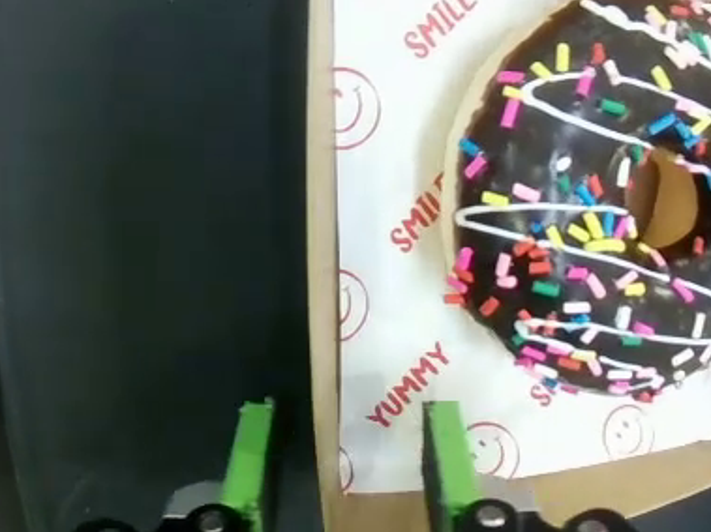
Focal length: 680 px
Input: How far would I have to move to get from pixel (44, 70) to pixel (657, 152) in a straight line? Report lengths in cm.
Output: around 13.4 centimeters
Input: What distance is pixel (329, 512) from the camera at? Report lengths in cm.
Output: around 14.7 centimeters
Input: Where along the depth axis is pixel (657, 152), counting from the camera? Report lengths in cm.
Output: around 12.9 centimeters
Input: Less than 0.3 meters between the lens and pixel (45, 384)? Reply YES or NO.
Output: YES
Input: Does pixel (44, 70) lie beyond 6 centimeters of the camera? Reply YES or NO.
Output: YES
